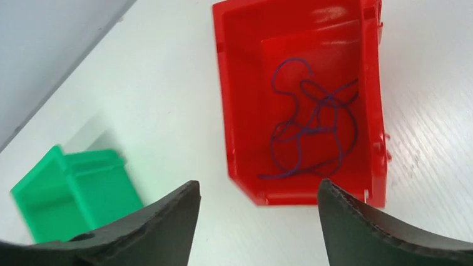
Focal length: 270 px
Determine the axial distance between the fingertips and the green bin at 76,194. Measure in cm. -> About 7.4 centimeters.
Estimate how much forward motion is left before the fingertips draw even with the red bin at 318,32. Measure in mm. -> Still 166 millimeters.
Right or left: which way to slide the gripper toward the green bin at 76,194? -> I'm going with left.
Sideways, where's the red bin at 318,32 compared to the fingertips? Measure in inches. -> Just about 2.3 inches to the right.
